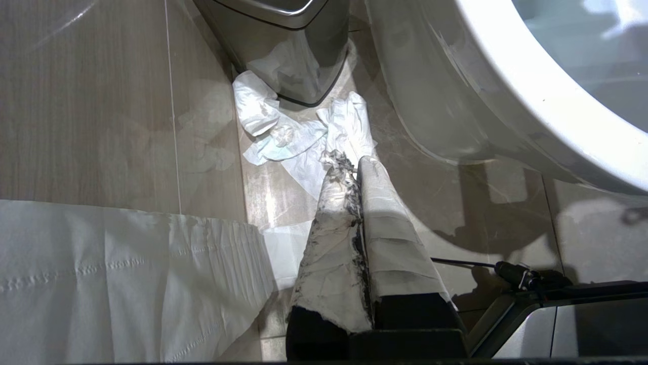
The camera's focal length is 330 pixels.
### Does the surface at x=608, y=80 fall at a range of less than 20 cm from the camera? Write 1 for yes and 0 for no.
0

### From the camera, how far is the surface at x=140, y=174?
34.4 cm

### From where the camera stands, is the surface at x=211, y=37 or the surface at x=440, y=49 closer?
the surface at x=440, y=49

